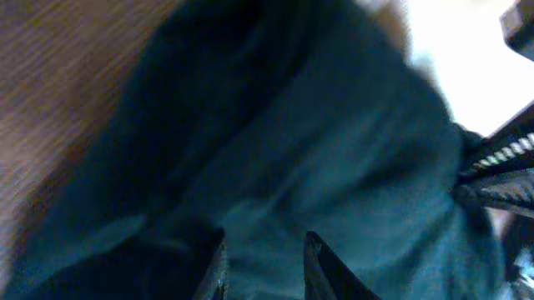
Q1. how far ahead along the gripper direction is the fabric at 280,136
Answer in centimetres.
A1. Approx. 4.4 cm

Q2. How far must the end effector travel sideways and vertically to aim directly at the fabric at 280,136 (centimetres)?
A2. Right 0.7 cm, then up 2.3 cm

